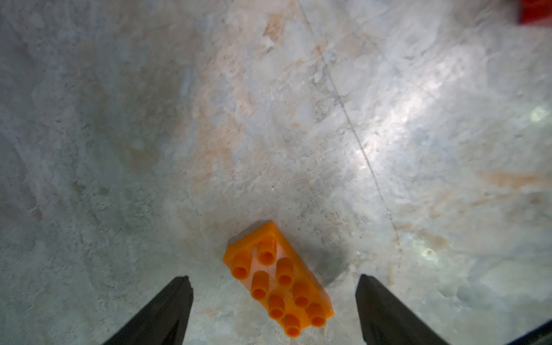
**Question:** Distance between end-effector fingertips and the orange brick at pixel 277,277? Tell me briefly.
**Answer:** 0.4 centimetres away.

